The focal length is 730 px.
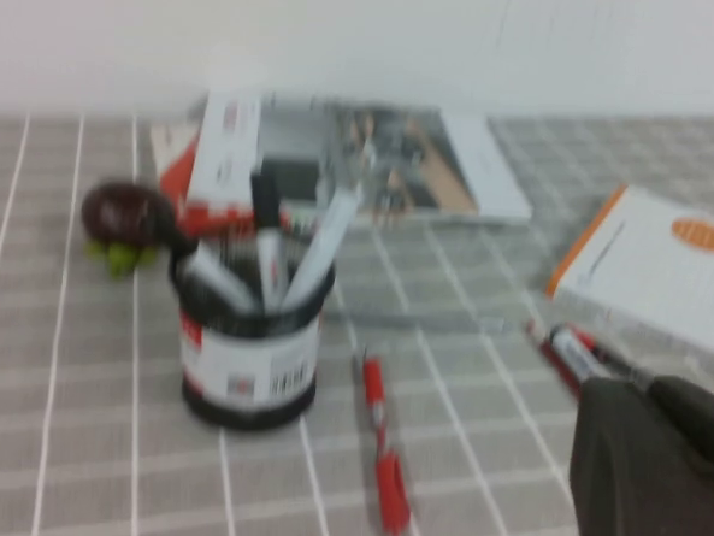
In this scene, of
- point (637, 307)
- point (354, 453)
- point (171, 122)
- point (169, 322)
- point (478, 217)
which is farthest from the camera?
point (171, 122)

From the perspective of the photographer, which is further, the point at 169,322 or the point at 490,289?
the point at 490,289

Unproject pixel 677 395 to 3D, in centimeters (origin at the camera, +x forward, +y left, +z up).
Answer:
(10.5, -4.6, -1.8)

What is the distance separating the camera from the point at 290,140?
66.0cm

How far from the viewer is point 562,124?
796 mm

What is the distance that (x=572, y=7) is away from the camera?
2.416 ft

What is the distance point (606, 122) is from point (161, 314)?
548mm

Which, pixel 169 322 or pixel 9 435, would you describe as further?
pixel 169 322

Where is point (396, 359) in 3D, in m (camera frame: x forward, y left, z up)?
(0.487, -0.027, -0.061)

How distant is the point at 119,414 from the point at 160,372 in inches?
1.52

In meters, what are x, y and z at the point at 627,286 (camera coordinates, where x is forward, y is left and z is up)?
(0.567, -0.209, -0.014)

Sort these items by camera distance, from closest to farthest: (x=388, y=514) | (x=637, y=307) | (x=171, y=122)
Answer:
(x=388, y=514), (x=637, y=307), (x=171, y=122)

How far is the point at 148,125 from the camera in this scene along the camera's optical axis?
0.698 meters

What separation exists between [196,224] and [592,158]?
16.26 inches

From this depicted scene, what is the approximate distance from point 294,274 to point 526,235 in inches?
11.37

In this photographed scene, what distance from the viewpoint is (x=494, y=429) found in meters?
0.447

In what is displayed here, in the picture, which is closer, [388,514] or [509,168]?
[388,514]

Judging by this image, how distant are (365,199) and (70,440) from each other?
297 mm

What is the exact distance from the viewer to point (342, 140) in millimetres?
669

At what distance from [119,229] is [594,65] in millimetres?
535

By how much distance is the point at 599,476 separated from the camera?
10.3 centimetres

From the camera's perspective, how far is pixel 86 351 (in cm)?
46.3

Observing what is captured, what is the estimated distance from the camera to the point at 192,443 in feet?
1.363
